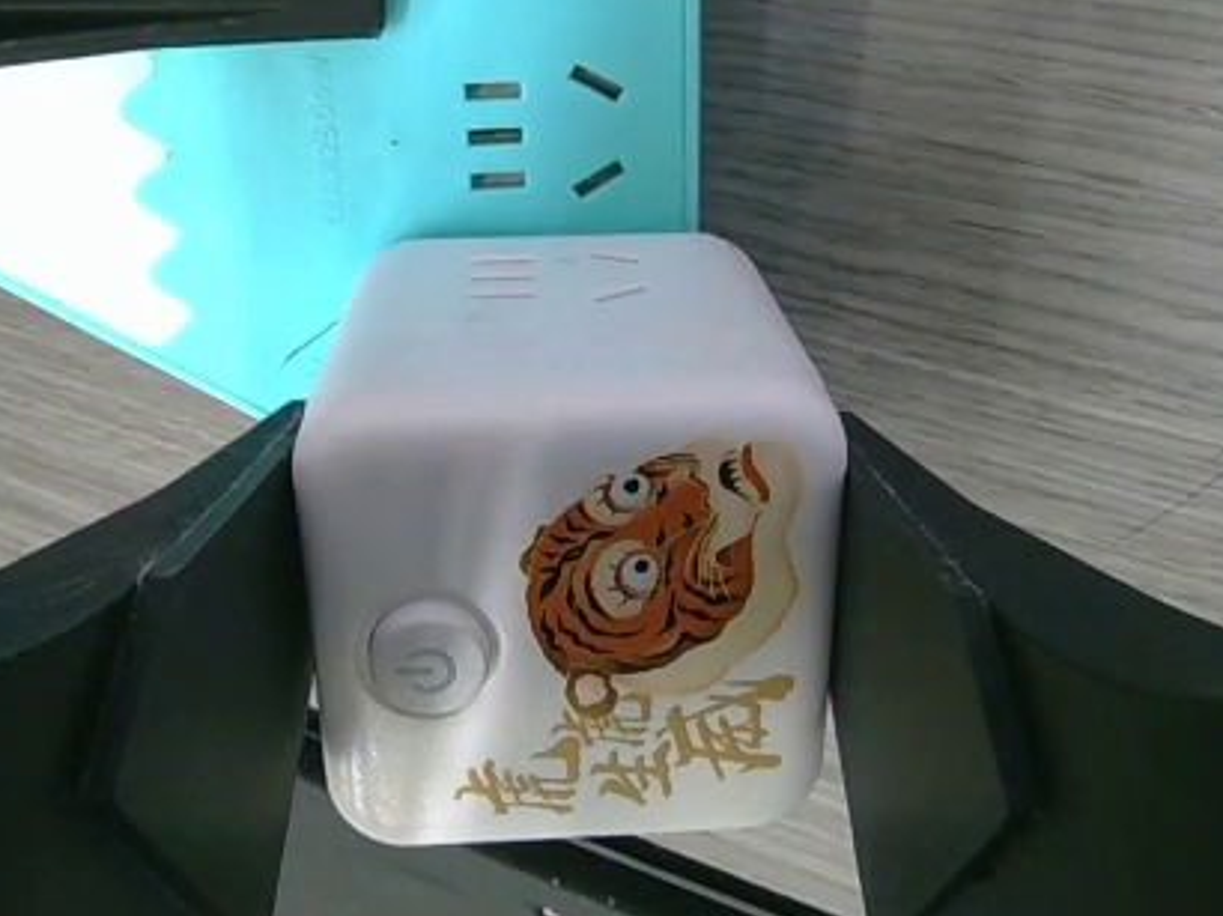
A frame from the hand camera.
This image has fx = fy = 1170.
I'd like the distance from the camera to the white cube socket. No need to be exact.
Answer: Maybe 0.11 m.
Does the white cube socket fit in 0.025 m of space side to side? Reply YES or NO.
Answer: NO
